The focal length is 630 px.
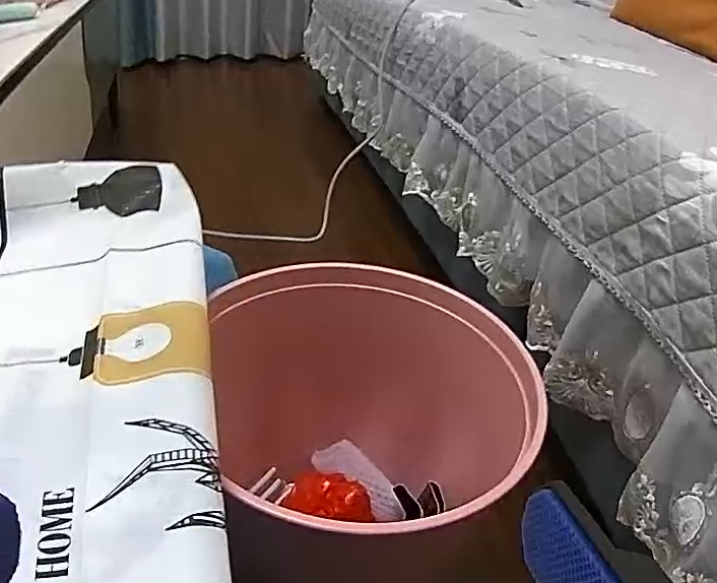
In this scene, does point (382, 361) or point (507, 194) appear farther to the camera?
point (507, 194)

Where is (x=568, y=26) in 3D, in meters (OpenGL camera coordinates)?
(0.358, 0.436, -0.931)

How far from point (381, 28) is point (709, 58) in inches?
23.79

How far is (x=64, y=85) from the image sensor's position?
0.74m

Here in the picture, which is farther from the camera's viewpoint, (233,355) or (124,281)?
(233,355)

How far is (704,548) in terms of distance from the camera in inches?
15.11

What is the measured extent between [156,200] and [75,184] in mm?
66

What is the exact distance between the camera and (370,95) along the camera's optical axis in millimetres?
1165

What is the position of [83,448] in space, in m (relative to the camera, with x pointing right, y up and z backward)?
(-0.123, -0.071, -0.256)

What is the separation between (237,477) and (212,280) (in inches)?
6.88

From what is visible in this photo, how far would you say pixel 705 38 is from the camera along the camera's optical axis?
0.93 metres

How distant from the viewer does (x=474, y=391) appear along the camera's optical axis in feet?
1.53

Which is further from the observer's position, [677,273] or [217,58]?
[217,58]

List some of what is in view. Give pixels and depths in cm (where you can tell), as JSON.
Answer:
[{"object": "red crumpled wrapper", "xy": [323, 497], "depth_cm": 48.7}, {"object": "white cable", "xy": [328, 198]}, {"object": "pink trash bin", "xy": [433, 390], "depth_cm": 50.3}, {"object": "white printed cloth", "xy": [118, 471], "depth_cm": 24.5}]

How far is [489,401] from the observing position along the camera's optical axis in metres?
0.45

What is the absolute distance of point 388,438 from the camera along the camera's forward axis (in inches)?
21.42

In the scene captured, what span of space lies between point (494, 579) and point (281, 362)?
12.34 inches

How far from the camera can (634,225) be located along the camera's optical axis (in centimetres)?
48.8
